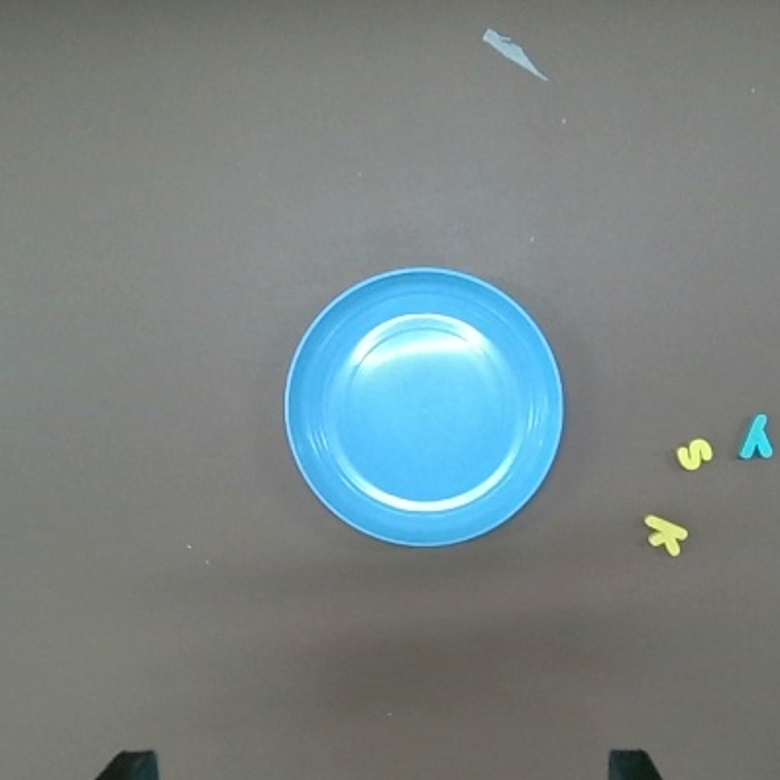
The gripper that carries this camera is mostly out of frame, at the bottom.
Which direction, up or down in its own view, must the hand go to point right at the blue plate seen at (x=425, y=391)?
Answer:
Up, in the camera frame.
What's the forward offset of the blue plate seen at (x=425, y=391) from the fingertips along the tool axis? Give it in centimeters.
Answer:
Close to 40.3 cm.
teleop check: sideways distance from claw to the blue plate seen at (x=425, y=391)? Give it in centimeters.
Answer:
0.3 cm to the right to line up with the blue plate seen at (x=425, y=391).
